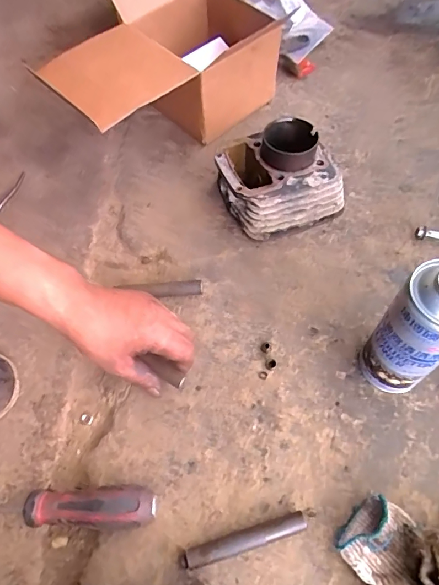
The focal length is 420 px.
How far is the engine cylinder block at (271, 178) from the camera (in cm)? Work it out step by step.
Endpoints: (228, 211), (330, 154)
True size ≈ 15.0 cm
Size in the image = √((330 − 228)² + (211 − 154)²) = 117 px
Depth = focal length × true size ÷ size in the image = 420 × 15.0 ÷ 117 = 53.8 cm
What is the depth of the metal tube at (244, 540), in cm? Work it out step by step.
Endpoints: (181, 563), (305, 518)
True size ≈ 11.7 cm
Size in the image = √((305 − 181)² + (563 − 518)²) = 132 px
Depth = focal length × true size ÷ size in the image = 420 × 11.7 ÷ 132 = 37.2 cm
